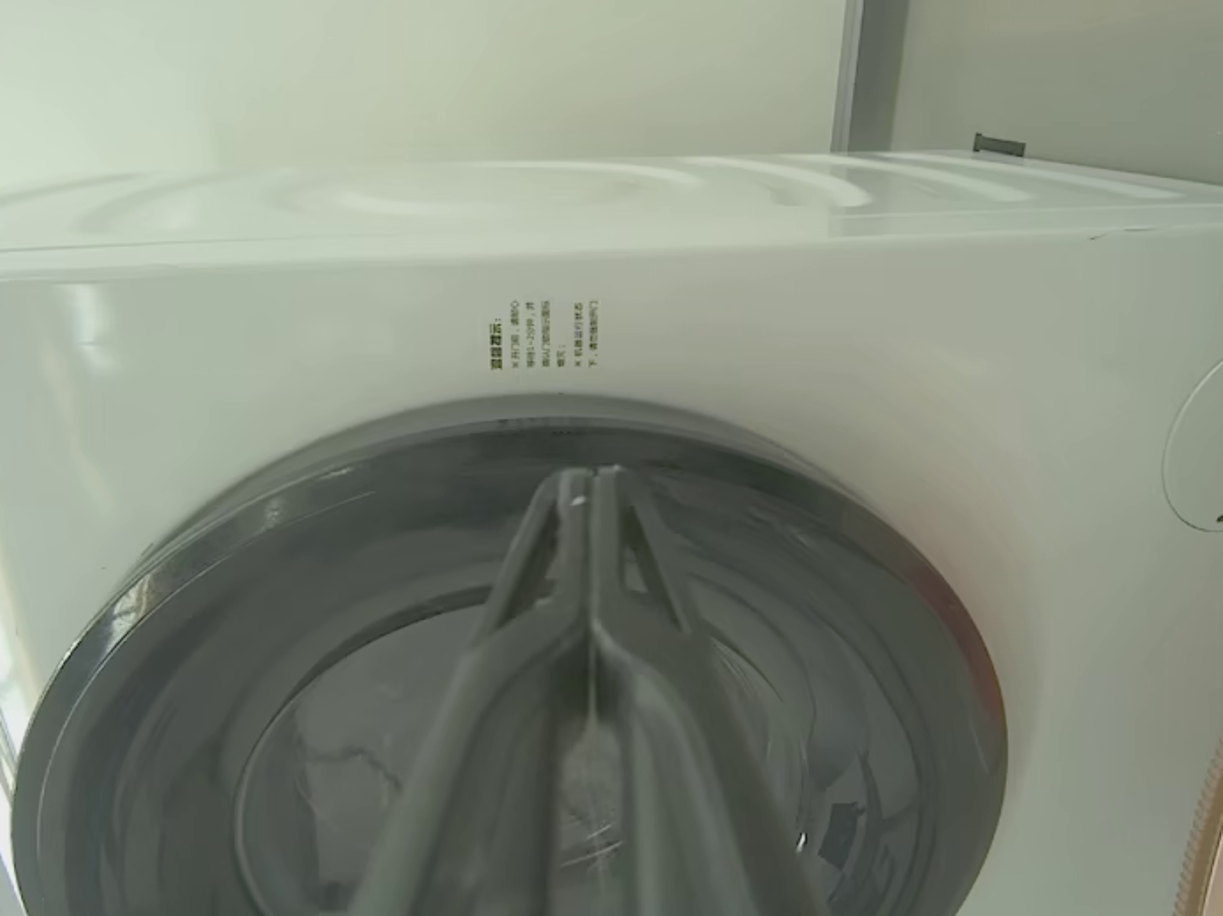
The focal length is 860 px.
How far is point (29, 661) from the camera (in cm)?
41.5
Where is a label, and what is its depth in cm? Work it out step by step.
Position in the image: (547, 330)
Opposite edges: (487, 334), (600, 334)
Size in the image = 600 - 487 = 113 px
Physical size ≈ 5.0 cm
Distance = focal length · physical size / size in the image = 860 · 5.0 / 113 = 38.1 cm
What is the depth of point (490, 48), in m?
0.883
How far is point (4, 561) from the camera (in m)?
0.392
